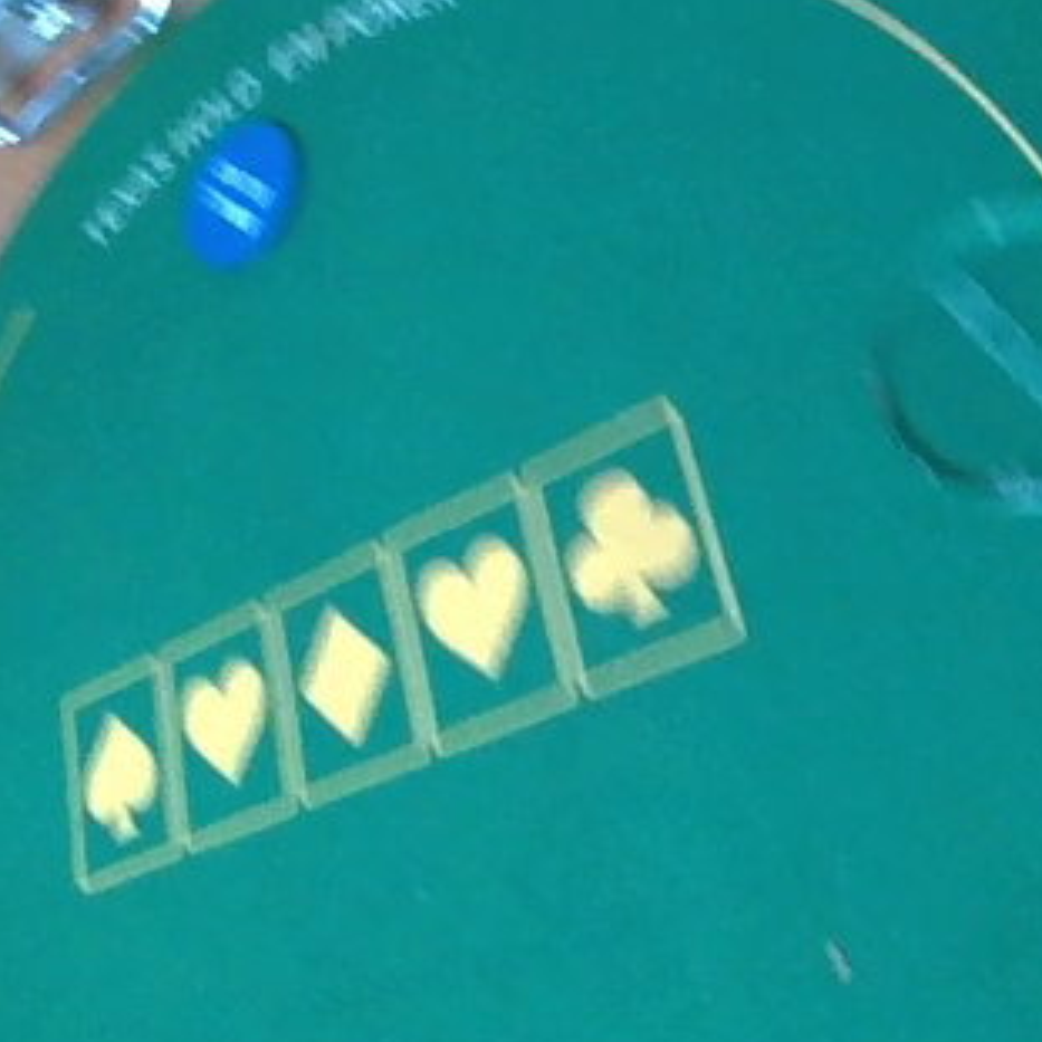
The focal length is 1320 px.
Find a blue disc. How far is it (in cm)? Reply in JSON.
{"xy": [242, 199], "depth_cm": 40.8}
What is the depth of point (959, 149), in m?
0.283
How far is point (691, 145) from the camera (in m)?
0.323
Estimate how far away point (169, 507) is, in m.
0.397
